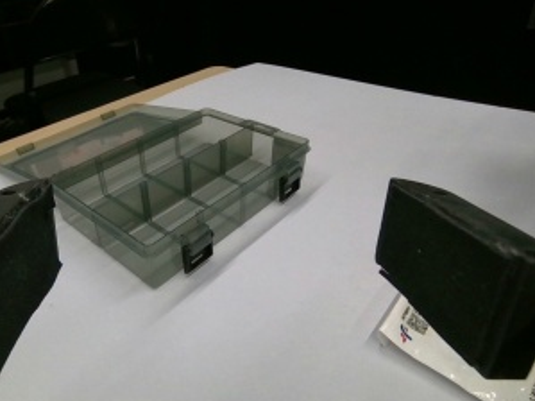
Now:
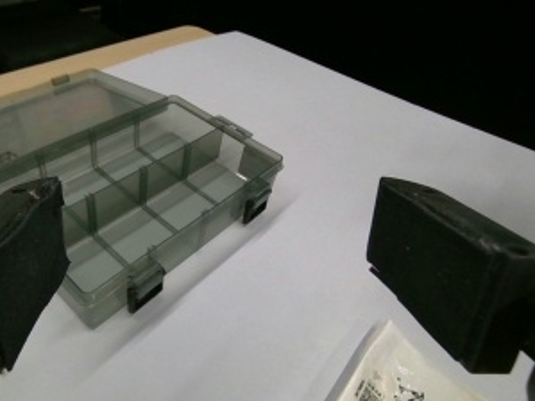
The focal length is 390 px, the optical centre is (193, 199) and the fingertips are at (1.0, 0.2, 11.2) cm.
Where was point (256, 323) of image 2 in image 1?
[301, 275]
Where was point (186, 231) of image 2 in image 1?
[227, 202]
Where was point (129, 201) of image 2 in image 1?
[177, 195]
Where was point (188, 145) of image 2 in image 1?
[223, 145]
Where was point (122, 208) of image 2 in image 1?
[171, 200]
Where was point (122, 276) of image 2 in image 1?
[176, 234]
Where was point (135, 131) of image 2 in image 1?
[175, 144]
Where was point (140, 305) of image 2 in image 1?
[194, 266]
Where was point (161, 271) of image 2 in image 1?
[210, 233]
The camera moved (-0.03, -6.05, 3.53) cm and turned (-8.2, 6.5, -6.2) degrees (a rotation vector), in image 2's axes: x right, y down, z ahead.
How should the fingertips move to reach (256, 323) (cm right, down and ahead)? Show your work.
Same point in image 1: (301, 275)
Lens distortion: small
Without the rotation = (301, 275) rotated by (8.2, -6.5, 6.2) degrees = (248, 226)
Shift in y = 226 − 323 = -97 px
Pixels from centre = 226 − 199 = 27 px
Depth = (focal length × move down − pixels from centre × move ahead) ÷ shift = (390 × (-6.05) − 27 × 3.53) ÷ (-97) = (-2359.5 − 95.31) ÷ (-97) = -2454.81 ÷ (-97) = 25.3 cm
Right of the camera = (x − centre x) × depth ÷ focal length = (256 − 193) × 25.3 ÷ 390 = 4.1 cm
Down from the camera = (y − centre y) × depth ÷ focal length = (323 − 199) × 25.3 ÷ 390 = 8.0 cm
Offset = (right, down, depth) − fingertips = (4.1, 8.0, 25.3) − (1.0, 0.2, 11.2) = (3.1, 7.8, 14.1) cm
Between the fingers? no
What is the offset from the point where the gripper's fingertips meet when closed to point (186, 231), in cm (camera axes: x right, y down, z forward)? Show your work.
Same point in image 1: (227, 202)
Lens distortion: small
Without the rotation = (227, 202) rotated by (8.2, -6.5, 6.2) degrees = (185, 147)
Shift in y = 147 − 231 = -84 px
Pixels from centre = 147 − 199 = -52 px
Depth = (focal length × move down − pixels from centre × move ahead) ÷ shift = (390 × (-6.05) − (-52) × 3.53) ÷ (-84) = (-2359.5 − (-183.56)) ÷ (-84) = -2175.94 ÷ (-84) = 25.9 cm
Right of the camera = (x − centre x) × depth ÷ focal length = (186 − 193) × 25.9 ÷ 390 = -0.5 cm
Down from the camera = (y − centre y) × depth ÷ focal length = (231 − 199) × 25.9 ÷ 390 = 2.1 cm
Offset = (right, down, depth) − fingertips = (-0.5, 2.1, 25.9) − (1.0, 0.2, 11.2) = (-1.5, 1.9, 14.7) cm
Between the fingers? no
